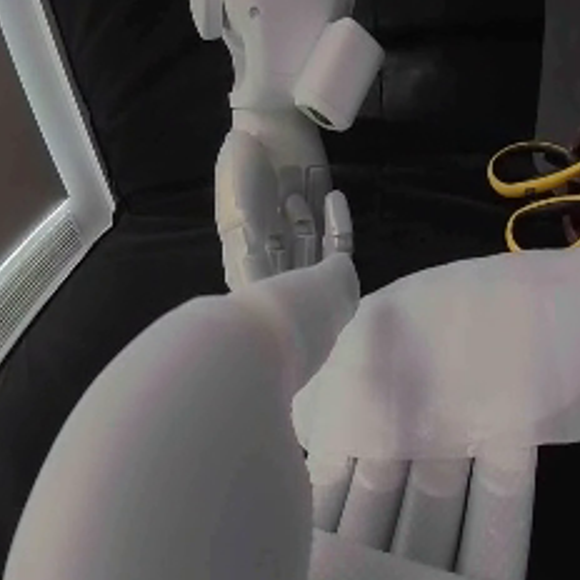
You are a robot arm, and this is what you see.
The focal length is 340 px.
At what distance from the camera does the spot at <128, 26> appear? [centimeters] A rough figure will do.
Around 107 centimeters

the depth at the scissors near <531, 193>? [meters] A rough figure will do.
Around 0.25 meters

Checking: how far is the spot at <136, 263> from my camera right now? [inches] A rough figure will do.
Around 46 inches

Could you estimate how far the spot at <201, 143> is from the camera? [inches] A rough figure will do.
Around 51 inches

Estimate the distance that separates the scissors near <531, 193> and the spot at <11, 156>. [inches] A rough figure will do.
Around 61 inches

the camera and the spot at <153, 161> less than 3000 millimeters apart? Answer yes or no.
Yes

